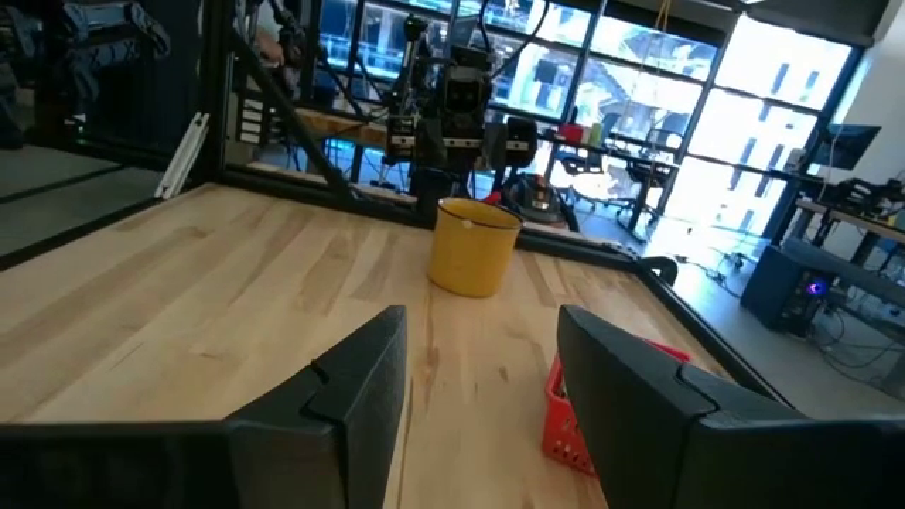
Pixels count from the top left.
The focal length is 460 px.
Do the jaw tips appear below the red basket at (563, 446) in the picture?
No

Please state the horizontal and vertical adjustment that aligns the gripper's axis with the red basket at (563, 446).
Right: 70 mm, down: 185 mm

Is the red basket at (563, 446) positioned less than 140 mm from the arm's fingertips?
No

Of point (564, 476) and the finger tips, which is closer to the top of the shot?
The finger tips

